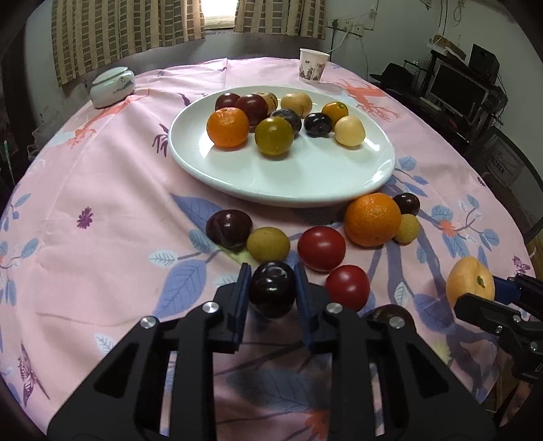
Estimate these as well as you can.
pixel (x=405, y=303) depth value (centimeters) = 12.7
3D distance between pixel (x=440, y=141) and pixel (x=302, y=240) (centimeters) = 39.6
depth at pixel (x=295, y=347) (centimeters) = 10.7
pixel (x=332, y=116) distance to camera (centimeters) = 23.7
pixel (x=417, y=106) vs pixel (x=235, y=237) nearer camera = pixel (x=235, y=237)
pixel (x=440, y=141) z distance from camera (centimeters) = 30.0
